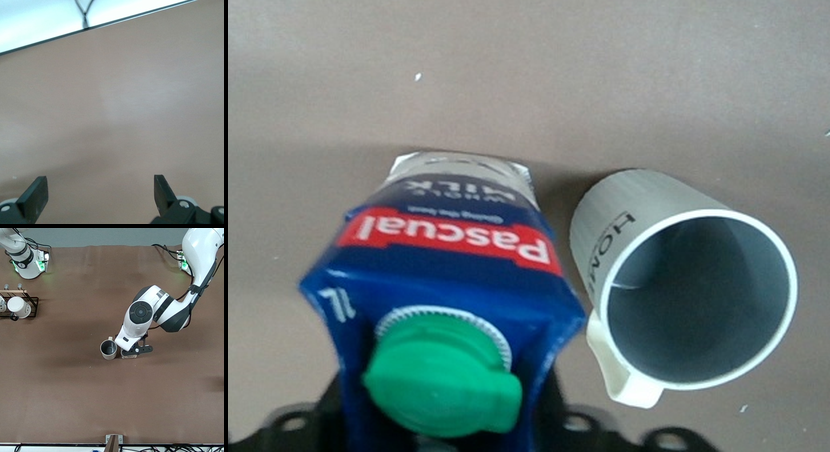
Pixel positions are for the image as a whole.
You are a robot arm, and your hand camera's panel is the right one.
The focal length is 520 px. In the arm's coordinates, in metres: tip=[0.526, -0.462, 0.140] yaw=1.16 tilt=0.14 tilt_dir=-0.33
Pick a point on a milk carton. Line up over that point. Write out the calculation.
Milk carton: at (446, 280)
Where the gripper would land: (448, 399)
Offset right in the picture ≈ 0.004 m
Offset up in the picture ≈ 0.054 m
Picture right, in the arm's axes = (cos(yaw), sin(yaw)) = (cos(1.16), sin(1.16)) = (0.399, 0.917)
Picture up, in the arm's axes = (-sin(yaw), cos(yaw)) = (-0.917, 0.399)
Move = offset right × picture right + offset up × picture up = 0.004 × (0.399, 0.917) + 0.054 × (-0.917, 0.399) = (-0.048, 0.025) m
New position = tip + move = (0.526, -0.462) + (-0.048, 0.025) = (0.478, -0.437) m
Distance to move = √((-0.048)² + 0.025²) = 0.054 m
Already lined up (within 0.02 m)? 0.054 ≥ 0.02, so no
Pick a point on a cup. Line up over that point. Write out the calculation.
Cup: at (677, 280)
Where the gripper would land: (448, 399)
Offset right in the picture ≈ 0.122 m
Offset up in the picture ≈ -0.012 m (measured in the arm's xy plane; from this camera angle, the point appears above the landing spot)
Picture right, in the arm's axes = (cos(yaw), sin(yaw)) = (cos(1.16), sin(1.16)) = (0.399, 0.917)
Picture up, in the arm's axes = (-sin(yaw), cos(yaw)) = (-0.917, 0.399)
Move = offset right × picture right + offset up × picture up = 0.122 × (0.399, 0.917) + (-0.012) × (-0.917, 0.399) = (0.060, 0.107) m
New position = tip + move = (0.526, -0.462) + (0.060, 0.107) = (0.586, -0.355) m
Distance to move = √(0.060² + 0.107²) = 0.123 m
Already lined up (within 0.02 m)? 0.123 ≥ 0.02, so no
